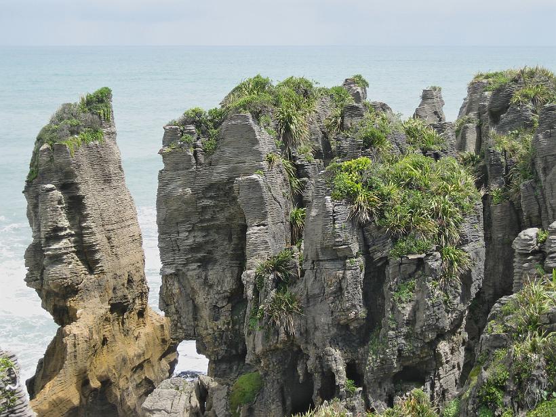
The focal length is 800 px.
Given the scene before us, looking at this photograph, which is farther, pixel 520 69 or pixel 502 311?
pixel 520 69

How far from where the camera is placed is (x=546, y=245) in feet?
58.9

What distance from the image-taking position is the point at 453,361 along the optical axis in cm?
2023

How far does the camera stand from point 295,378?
72.8 ft

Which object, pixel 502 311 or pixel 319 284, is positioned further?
pixel 319 284

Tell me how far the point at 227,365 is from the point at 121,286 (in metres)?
5.63

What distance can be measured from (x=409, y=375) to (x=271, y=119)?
882 cm

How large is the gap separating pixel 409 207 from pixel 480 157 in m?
6.66

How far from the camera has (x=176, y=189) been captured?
23969 mm

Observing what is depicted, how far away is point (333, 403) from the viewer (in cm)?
1989

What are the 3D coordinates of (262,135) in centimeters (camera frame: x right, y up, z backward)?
(-47, 215, -2362)

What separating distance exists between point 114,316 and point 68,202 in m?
4.52

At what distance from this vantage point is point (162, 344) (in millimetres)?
29578

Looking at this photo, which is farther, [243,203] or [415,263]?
[243,203]

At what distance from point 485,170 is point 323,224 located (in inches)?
294

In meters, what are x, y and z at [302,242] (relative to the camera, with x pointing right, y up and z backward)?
(0.70, -0.96, -22.56)

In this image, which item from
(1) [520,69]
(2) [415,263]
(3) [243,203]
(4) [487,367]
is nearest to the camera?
(4) [487,367]

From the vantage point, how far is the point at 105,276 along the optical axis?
27.5 m

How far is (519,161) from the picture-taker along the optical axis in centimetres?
2344

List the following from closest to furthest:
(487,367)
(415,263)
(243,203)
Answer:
(487,367), (415,263), (243,203)

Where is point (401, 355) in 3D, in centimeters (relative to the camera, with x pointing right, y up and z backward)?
(303, -362, -1959)

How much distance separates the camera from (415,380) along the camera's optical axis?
800 inches

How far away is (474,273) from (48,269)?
46.4 ft
